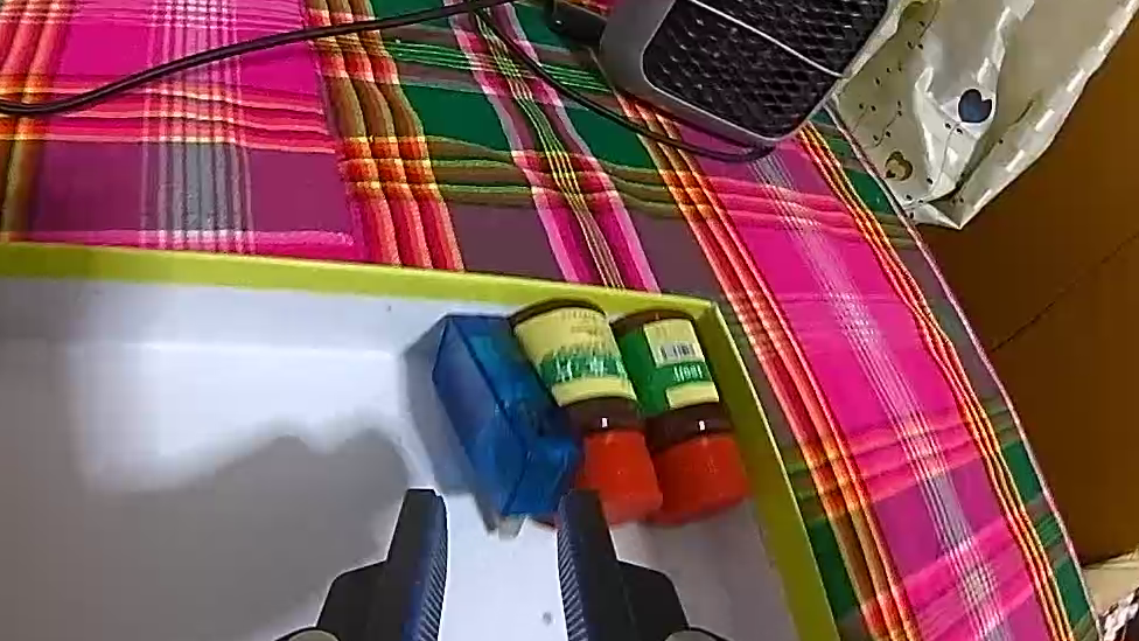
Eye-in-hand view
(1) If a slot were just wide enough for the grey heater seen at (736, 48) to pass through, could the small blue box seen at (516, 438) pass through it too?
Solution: Yes
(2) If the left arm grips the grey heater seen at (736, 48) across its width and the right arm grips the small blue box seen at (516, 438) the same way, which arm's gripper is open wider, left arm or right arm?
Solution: Left arm
